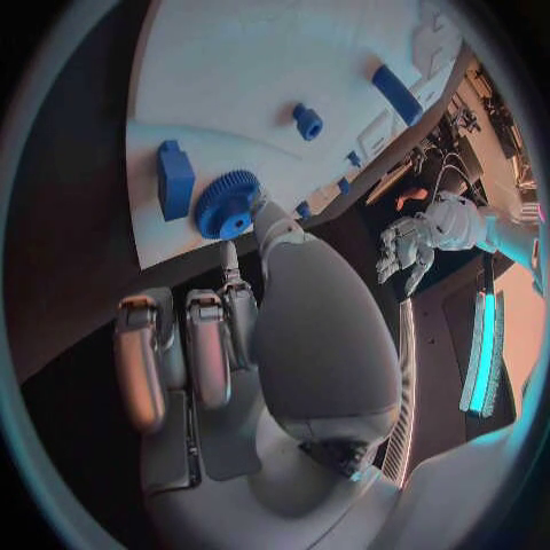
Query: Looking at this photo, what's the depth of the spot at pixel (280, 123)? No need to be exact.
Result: about 3 inches
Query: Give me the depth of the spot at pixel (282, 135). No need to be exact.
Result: about 4 inches
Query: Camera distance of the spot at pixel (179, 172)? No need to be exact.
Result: about 2 inches
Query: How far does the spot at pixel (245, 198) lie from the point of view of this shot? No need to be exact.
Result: about 5 inches
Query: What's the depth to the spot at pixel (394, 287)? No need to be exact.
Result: about 94 inches
